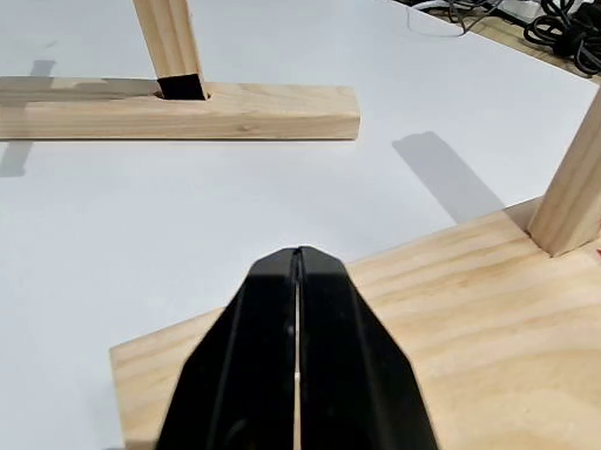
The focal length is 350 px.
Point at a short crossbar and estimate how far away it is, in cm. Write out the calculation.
Pixel: (156, 2)
Endpoints: (139, 20), (188, 10)
Apparent size = √((188 − 139)² + (20 − 10)²) = 50 px
True size ≈ 2.7 cm
Depth = focal length × true size ÷ apparent size = 350 × 2.7 ÷ 50 = 18.9 cm
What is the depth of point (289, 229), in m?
0.189
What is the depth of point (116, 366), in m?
0.132
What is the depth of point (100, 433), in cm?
12.1
